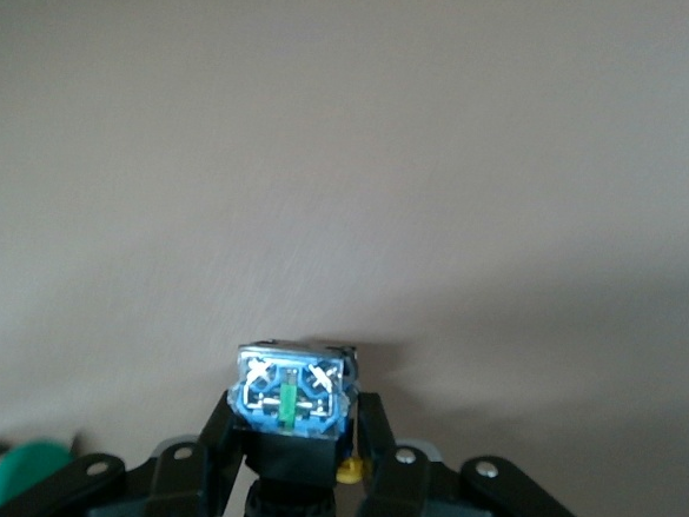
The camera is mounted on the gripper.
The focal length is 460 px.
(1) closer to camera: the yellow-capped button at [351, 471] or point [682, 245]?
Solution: yellow-capped button at [351, 471]
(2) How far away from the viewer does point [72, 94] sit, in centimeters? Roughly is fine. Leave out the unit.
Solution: 22
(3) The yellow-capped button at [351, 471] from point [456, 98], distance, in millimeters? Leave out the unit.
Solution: 142
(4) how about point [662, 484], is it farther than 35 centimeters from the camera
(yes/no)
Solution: No
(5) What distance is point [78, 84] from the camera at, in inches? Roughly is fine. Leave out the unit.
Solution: 9
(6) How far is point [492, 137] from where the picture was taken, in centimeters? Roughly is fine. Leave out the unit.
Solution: 18
